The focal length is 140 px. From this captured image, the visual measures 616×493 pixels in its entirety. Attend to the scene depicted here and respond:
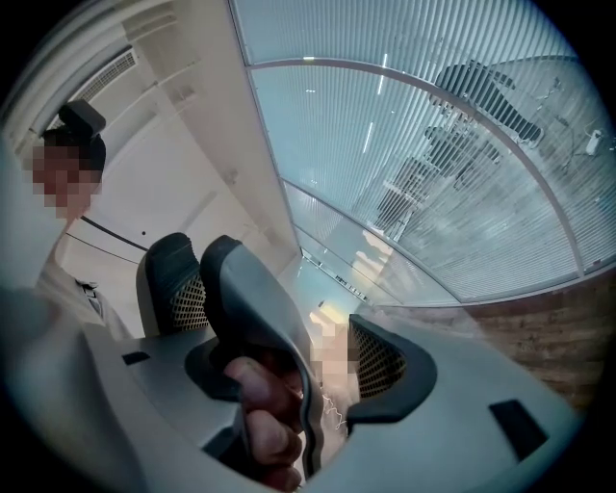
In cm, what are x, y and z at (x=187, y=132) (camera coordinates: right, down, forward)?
(-144.2, -137.9, 122.3)

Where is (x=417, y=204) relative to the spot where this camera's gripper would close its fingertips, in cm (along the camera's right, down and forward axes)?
(70.0, -29.9, 64.3)

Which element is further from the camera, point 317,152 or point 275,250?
point 275,250

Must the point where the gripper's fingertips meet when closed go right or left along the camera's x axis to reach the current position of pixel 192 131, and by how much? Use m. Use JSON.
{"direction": "left", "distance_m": 1.387}

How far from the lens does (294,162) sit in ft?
4.11

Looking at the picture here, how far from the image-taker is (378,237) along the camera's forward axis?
128.2cm

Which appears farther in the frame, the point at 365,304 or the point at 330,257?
the point at 365,304

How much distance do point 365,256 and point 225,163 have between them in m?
2.40

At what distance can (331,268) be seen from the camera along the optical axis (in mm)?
3386

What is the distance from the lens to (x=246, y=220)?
10.598ft

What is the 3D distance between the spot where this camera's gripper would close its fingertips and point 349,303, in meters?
4.34

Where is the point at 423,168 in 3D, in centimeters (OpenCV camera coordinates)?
(59.8, -38.7, 56.6)

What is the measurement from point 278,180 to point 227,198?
4.353 ft

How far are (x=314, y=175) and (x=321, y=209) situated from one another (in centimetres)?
45.2

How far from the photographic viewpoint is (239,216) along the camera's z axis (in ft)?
9.69

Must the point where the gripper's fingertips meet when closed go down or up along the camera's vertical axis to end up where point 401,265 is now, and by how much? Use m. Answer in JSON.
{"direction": "down", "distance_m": 0.162}

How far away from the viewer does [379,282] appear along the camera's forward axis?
82.37 inches

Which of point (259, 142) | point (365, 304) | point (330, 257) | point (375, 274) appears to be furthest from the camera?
point (365, 304)

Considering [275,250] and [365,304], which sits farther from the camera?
[275,250]

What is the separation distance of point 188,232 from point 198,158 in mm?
1254

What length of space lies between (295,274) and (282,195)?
2.86 meters

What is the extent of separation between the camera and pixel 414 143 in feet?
1.67

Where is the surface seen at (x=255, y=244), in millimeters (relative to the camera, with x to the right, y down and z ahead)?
(-1421, -12, 4088)

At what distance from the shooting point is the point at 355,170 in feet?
2.95

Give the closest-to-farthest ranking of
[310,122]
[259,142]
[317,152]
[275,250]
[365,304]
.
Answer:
[310,122]
[317,152]
[259,142]
[365,304]
[275,250]

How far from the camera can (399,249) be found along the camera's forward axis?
118.3 centimetres

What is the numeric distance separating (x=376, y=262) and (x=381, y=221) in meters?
0.74
